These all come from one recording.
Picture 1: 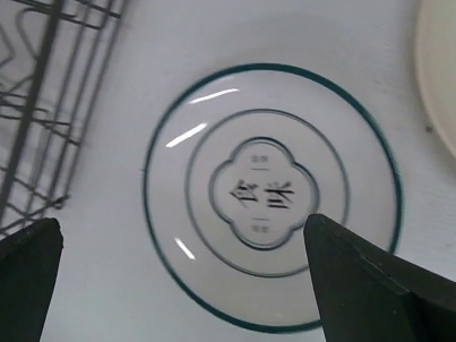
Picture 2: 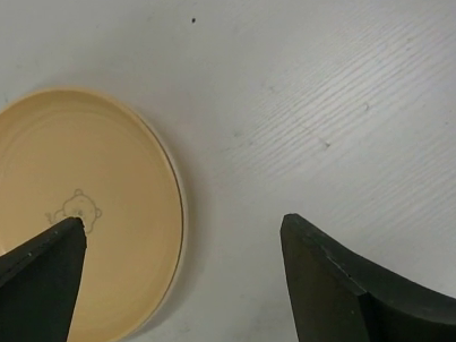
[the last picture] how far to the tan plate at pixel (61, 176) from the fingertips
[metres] I'd put it at 0.251 m.
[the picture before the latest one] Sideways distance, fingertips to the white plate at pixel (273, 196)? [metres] That's 0.058 m right.
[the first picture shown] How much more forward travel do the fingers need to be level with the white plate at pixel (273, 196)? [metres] Approximately 0.105 m.
